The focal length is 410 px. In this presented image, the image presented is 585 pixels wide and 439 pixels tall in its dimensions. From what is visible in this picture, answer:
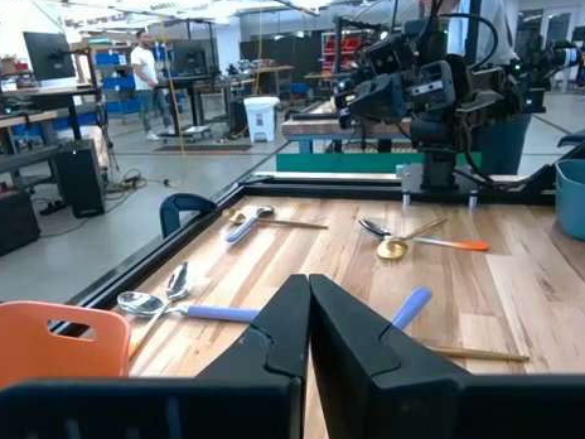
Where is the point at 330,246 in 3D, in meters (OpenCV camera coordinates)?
(0.053, 0.038, 0.575)

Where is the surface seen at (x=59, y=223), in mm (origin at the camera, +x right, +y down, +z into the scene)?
(-1932, 37, 3283)

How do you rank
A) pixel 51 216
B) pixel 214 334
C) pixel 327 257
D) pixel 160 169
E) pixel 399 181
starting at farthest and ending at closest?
pixel 160 169 > pixel 51 216 > pixel 399 181 > pixel 327 257 > pixel 214 334

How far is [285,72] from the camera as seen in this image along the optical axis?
5410 mm

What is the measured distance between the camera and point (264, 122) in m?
5.522

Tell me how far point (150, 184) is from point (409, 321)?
4.156 m

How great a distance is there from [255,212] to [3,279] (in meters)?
2.473

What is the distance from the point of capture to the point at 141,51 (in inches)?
199.70

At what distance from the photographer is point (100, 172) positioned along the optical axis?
3531mm

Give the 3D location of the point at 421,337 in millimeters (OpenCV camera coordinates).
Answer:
(119, 109, 381)

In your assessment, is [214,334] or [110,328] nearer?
[110,328]

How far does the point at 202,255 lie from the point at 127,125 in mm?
6384

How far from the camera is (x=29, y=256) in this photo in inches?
106.34

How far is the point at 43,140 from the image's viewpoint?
3731 millimetres

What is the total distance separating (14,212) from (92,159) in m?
0.781

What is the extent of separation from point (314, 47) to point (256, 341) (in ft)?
18.464

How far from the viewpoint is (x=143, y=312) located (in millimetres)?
424

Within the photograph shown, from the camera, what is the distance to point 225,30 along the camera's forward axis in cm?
528.1

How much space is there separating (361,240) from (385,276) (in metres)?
0.109

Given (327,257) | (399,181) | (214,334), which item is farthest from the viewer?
(399,181)

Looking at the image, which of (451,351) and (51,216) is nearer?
(451,351)

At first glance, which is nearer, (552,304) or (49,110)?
(552,304)

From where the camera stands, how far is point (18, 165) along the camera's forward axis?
10.677 feet
